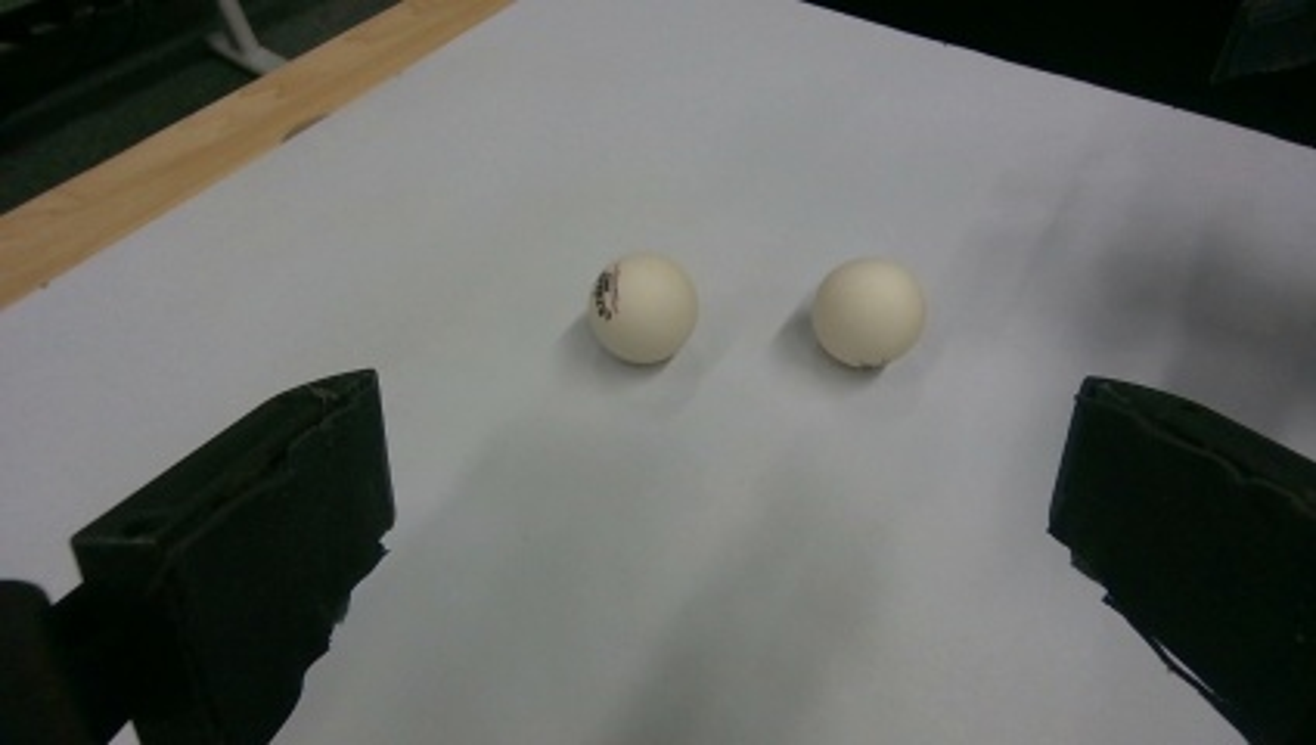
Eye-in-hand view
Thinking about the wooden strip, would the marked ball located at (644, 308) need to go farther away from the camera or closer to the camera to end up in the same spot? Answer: farther
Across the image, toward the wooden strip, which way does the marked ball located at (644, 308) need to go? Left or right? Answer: left
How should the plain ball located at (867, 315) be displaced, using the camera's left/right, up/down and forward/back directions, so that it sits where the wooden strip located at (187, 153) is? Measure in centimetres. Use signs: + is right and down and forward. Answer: -33.2, -10.2, 13.9
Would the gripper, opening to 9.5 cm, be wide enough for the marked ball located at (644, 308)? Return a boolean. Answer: true
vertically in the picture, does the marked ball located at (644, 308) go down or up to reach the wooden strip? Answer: up
